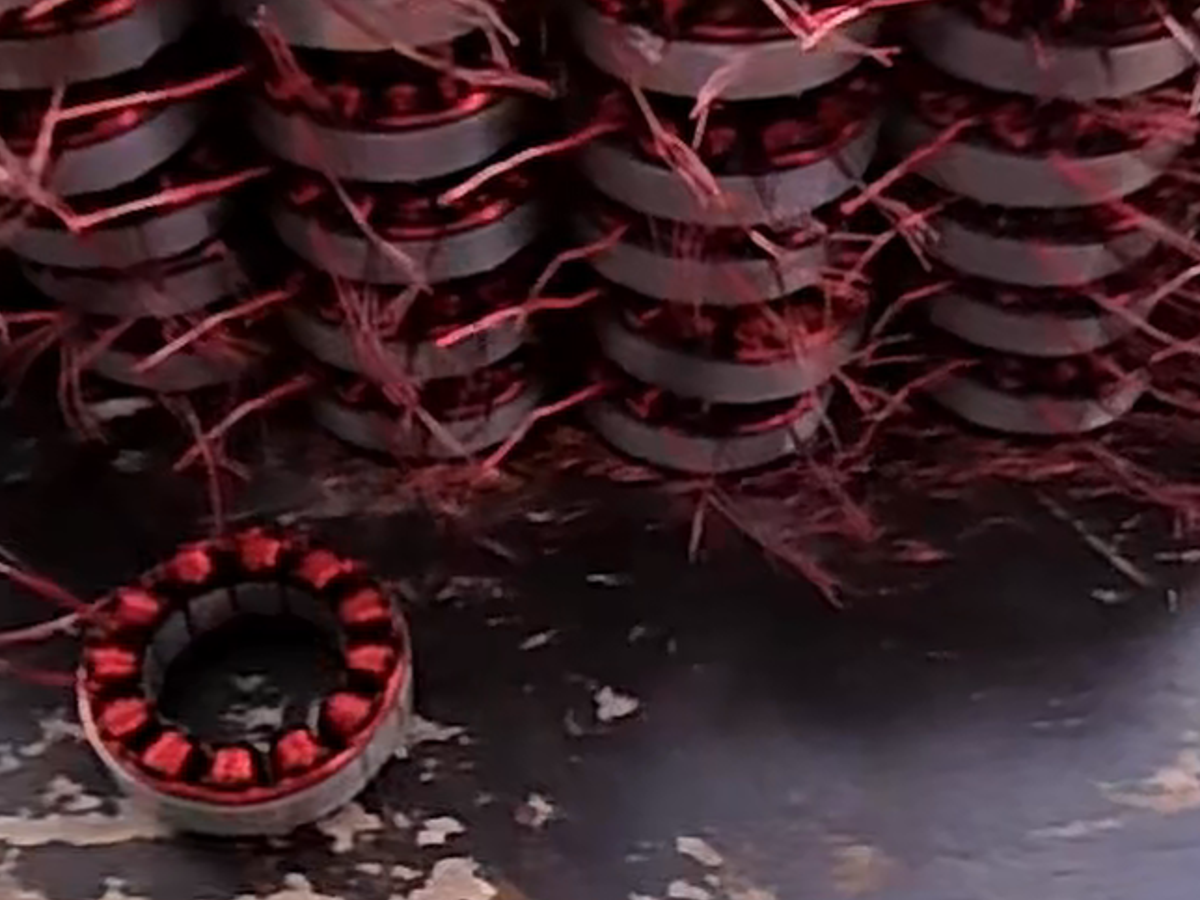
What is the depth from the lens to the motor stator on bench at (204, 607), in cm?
41.2
